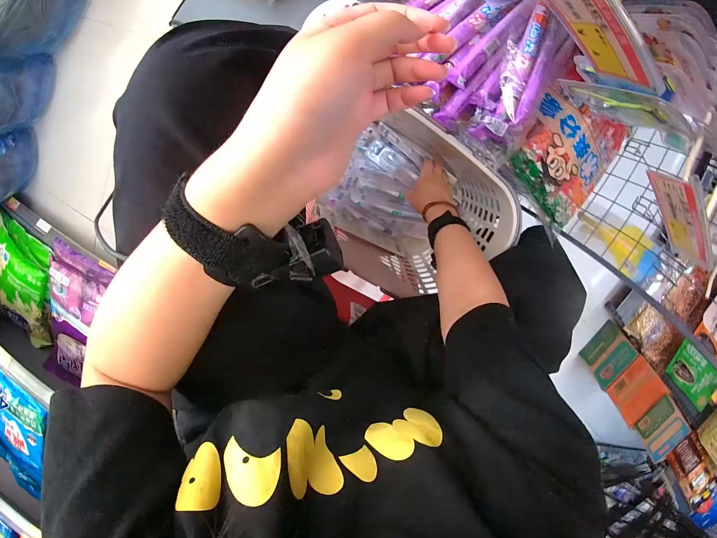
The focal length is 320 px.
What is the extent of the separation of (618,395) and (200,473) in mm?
1463

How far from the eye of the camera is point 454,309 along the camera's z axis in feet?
1.083

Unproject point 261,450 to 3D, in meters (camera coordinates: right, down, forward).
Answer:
(-0.059, 0.109, 0.162)

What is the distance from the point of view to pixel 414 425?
0.746ft

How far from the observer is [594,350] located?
3.712 feet

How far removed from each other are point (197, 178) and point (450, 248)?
0.325m

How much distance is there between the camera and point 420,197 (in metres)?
0.512

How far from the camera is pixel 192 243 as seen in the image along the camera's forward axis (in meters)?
0.134

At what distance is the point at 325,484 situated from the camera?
176mm

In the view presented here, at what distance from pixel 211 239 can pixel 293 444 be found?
0.136 metres

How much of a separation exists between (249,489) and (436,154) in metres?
0.656

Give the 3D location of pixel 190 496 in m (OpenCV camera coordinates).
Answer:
(-0.098, 0.129, 0.127)

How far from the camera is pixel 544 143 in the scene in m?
0.381

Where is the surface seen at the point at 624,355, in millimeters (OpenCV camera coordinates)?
(1182, 375, 989)

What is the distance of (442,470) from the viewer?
181 mm

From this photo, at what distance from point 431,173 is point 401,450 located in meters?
0.458

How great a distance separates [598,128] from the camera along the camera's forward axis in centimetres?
35.7
